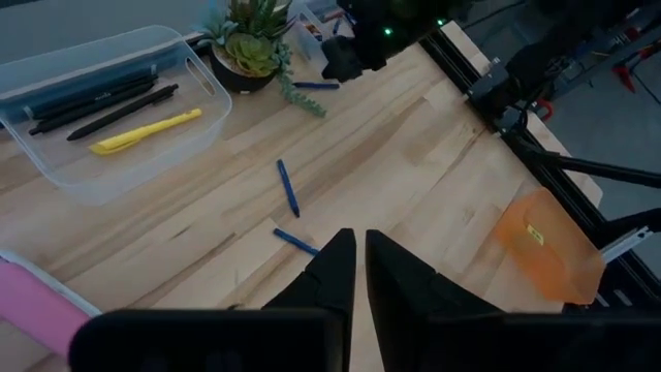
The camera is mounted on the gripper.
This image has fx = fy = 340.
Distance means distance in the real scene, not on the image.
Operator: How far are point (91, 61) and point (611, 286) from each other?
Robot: approximately 1.057 metres
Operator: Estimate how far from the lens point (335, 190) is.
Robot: approximately 0.509 metres
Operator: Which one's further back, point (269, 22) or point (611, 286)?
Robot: point (611, 286)
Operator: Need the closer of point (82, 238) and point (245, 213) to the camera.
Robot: point (82, 238)
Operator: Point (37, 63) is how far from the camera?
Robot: approximately 0.357 metres
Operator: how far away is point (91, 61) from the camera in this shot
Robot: approximately 0.387 metres
